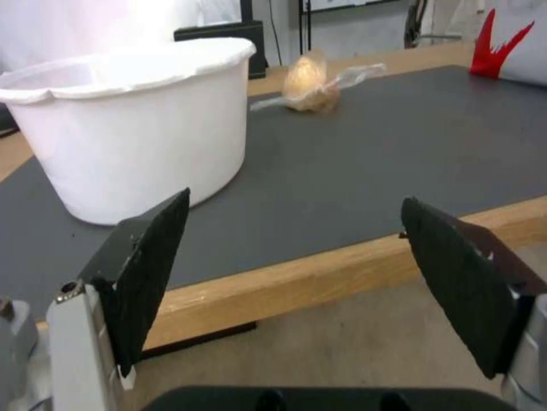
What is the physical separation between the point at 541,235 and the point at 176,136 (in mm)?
299

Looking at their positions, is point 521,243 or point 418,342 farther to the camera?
point 418,342

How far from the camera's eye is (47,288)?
0.620 ft

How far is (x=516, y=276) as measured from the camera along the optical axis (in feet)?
0.246

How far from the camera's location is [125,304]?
0.262 ft

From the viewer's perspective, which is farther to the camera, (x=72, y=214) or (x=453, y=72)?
(x=453, y=72)

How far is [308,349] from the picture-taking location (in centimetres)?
107.2

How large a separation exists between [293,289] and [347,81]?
31.0 cm

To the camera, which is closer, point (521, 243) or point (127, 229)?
point (127, 229)

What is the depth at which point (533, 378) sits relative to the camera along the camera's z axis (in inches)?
2.71

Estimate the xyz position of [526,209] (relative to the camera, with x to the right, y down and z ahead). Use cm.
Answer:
(20.3, 0.0, 22.0)

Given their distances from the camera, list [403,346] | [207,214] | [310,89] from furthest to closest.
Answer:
[403,346]
[310,89]
[207,214]

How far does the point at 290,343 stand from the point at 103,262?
1.097 metres

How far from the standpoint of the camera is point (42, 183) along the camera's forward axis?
0.313m

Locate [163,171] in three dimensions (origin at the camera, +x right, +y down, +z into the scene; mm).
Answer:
(-86, -22, 220)

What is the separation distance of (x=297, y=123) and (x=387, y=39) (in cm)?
342.2

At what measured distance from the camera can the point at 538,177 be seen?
0.247 metres

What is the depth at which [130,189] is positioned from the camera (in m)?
0.219

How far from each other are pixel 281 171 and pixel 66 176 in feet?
0.623

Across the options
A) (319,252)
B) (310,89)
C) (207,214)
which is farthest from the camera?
(310,89)

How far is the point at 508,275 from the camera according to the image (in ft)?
0.247

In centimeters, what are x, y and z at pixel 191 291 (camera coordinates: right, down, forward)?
(-5.6, 4.3, 19.3)

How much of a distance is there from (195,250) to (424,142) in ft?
0.885
